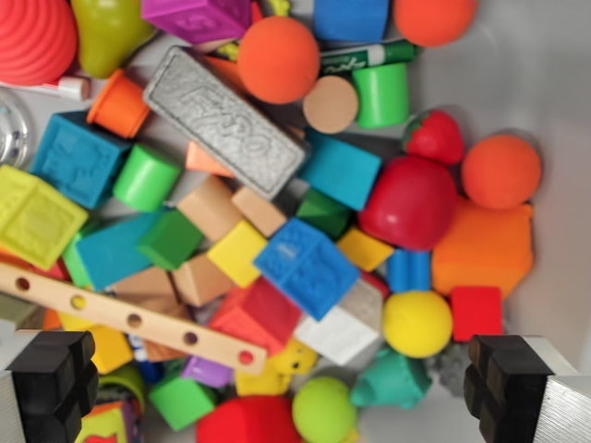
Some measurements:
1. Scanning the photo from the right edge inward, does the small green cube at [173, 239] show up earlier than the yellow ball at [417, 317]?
no
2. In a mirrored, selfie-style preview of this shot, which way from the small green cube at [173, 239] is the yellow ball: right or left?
left
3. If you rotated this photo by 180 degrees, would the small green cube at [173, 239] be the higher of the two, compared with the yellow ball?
no
